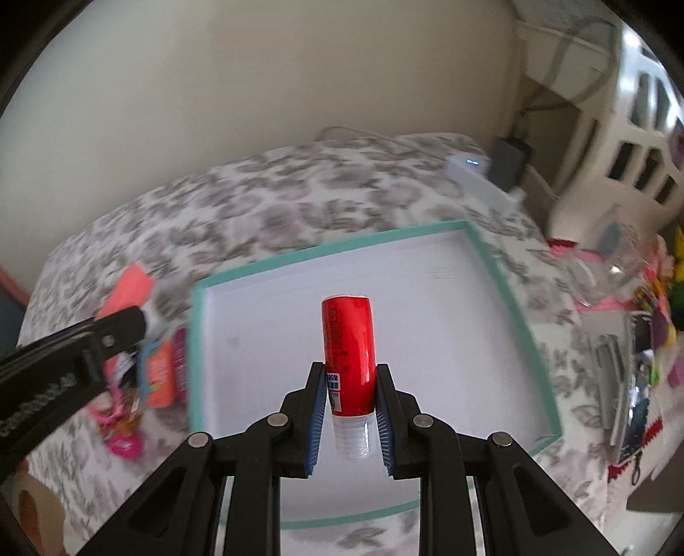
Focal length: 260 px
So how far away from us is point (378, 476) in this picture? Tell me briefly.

Roughly 17.3 centimetres.

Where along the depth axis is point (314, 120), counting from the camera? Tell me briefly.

It's 39.9 centimetres away.

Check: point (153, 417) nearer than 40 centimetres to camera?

Yes

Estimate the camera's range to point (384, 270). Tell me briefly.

That's 26.1 centimetres.

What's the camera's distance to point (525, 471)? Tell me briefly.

Somewhere near 5.1 centimetres.

